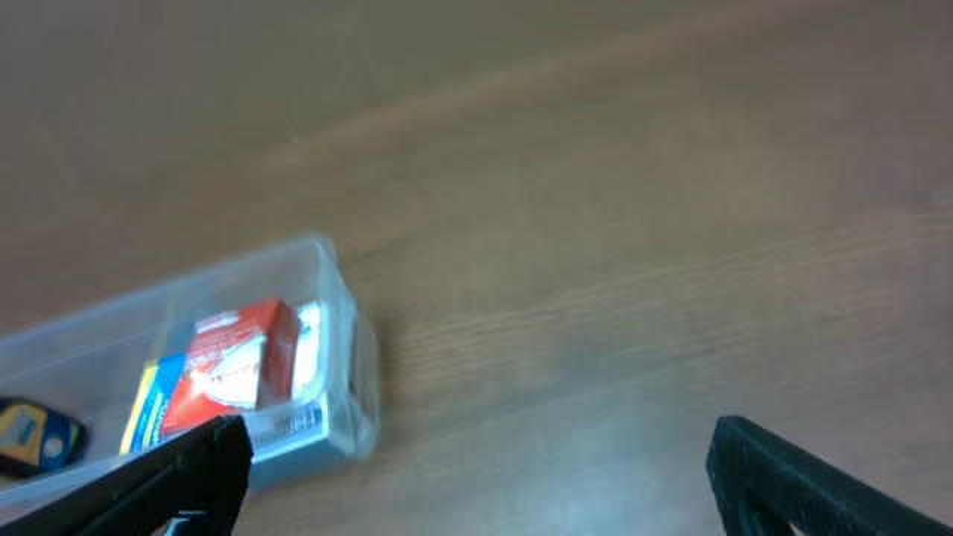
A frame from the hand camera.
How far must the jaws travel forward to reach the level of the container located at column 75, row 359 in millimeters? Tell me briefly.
234 millimetres forward.
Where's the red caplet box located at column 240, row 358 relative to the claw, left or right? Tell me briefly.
Left, no doubt.
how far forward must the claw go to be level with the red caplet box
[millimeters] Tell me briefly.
186 millimetres more.
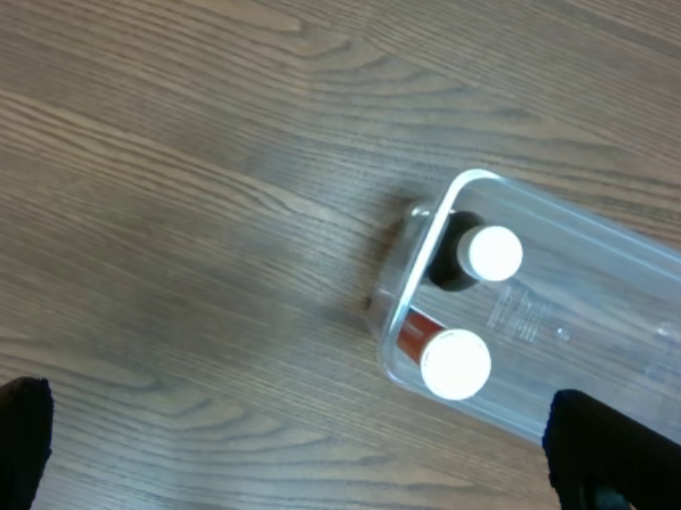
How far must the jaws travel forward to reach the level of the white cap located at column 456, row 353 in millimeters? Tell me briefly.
124 millimetres forward.
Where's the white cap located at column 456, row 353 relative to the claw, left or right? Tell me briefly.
Right, no doubt.
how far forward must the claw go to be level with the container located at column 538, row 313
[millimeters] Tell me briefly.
256 millimetres more.
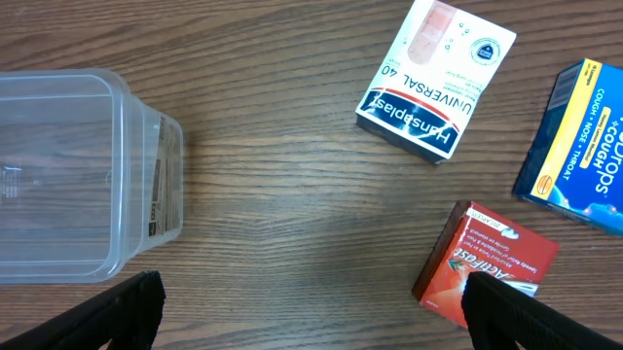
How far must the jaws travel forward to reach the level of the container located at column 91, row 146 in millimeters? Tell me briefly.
211 millimetres forward.
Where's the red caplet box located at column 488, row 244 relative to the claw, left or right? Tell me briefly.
Right, no doubt.
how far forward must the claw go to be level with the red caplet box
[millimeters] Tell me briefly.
117 millimetres more.
